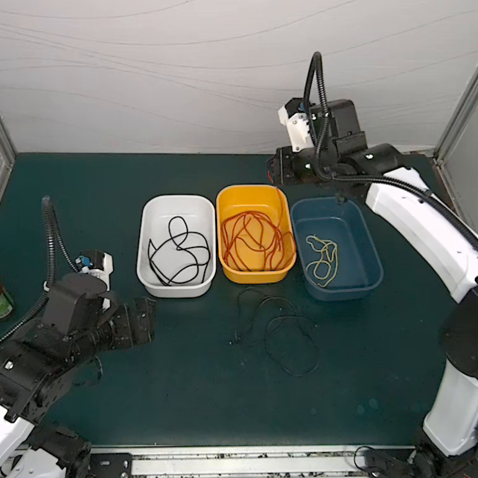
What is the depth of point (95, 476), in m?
0.743
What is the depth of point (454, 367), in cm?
53.6
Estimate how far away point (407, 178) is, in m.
0.595
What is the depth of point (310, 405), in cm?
82.4
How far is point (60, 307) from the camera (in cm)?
53.6
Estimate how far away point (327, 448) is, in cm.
78.6
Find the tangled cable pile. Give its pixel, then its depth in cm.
(273, 320), 91.9 cm
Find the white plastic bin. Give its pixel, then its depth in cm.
(177, 250), 102.0 cm
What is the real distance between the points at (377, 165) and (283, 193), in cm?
46.2
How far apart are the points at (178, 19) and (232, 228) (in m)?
0.473
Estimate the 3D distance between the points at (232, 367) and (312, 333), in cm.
18.1
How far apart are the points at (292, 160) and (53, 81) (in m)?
0.642
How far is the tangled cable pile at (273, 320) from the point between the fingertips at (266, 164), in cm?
31.8
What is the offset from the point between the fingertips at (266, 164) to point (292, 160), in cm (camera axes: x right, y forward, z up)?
3.0, -10.7, -0.1
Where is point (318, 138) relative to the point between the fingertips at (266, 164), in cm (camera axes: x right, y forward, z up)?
5.5, -18.6, 2.6
